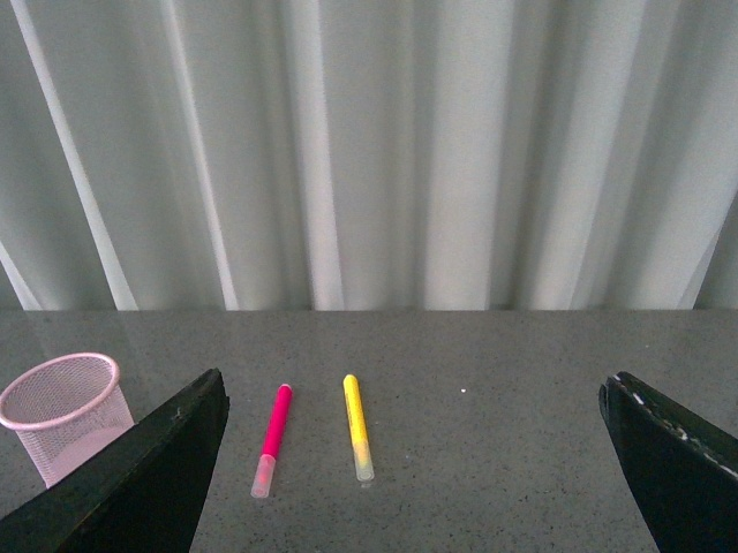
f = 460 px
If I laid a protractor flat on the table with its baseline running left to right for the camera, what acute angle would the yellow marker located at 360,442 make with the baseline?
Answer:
Roughly 82 degrees
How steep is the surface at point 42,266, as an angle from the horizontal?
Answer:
Roughly 86 degrees
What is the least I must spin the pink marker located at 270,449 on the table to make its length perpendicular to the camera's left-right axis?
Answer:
Roughly 3 degrees
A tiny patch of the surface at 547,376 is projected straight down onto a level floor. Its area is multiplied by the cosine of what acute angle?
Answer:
Roughly 0 degrees
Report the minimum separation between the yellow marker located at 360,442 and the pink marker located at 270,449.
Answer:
Roughly 2.3 inches
